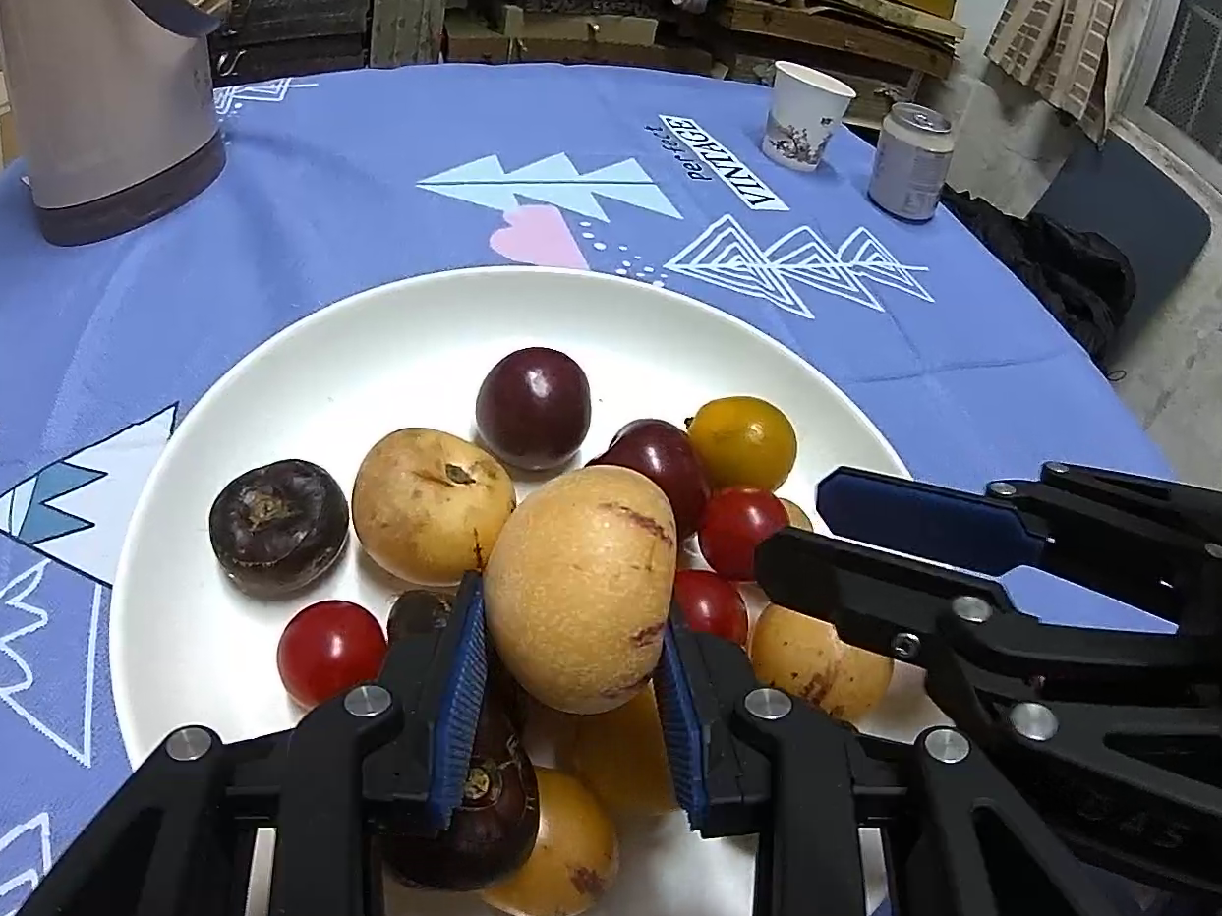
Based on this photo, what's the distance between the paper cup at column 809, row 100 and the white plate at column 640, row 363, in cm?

33.7 centimetres

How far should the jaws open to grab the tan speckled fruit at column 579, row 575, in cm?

3.1 centimetres

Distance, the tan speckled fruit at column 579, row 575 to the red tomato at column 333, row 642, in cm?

7.9 centimetres

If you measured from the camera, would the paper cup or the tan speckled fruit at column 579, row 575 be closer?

the tan speckled fruit

